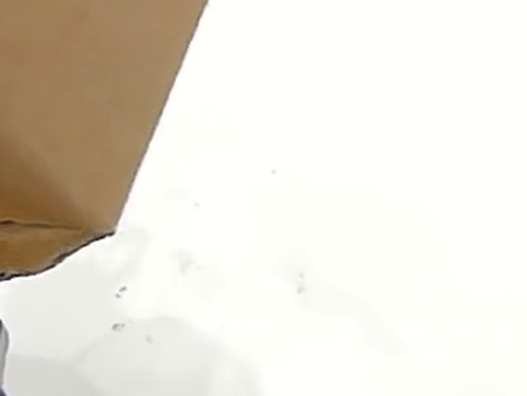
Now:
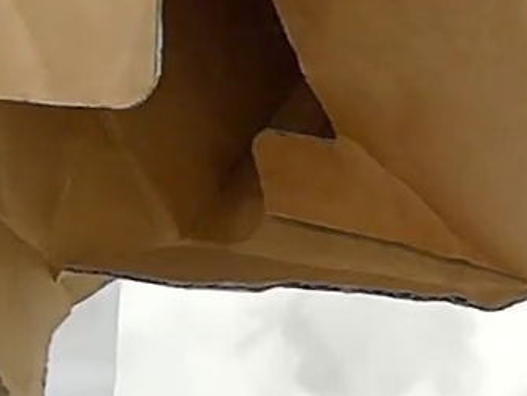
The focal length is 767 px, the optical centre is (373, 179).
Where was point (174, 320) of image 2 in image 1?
out of view
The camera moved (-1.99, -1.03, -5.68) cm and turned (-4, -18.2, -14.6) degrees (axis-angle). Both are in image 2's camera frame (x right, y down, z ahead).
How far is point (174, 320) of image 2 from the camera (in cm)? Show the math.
Same point in image 1: out of view, so can't triangulate
Depth ~ 43.6 cm
